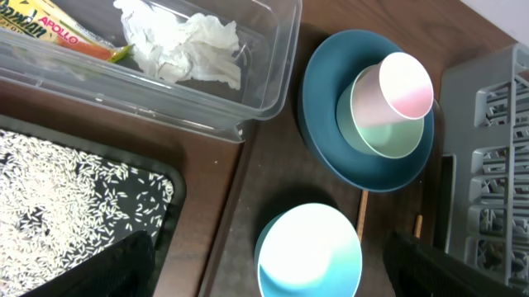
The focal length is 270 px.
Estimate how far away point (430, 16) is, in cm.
47.1
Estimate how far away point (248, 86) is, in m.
0.303
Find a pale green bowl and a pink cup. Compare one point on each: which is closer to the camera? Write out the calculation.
Pale green bowl: at (390, 140), depth ≈ 34.4 cm
Pink cup: at (393, 89), depth ≈ 30.5 cm
Depths: 30.5 < 34.4
Closer: pink cup
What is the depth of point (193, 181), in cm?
28.4
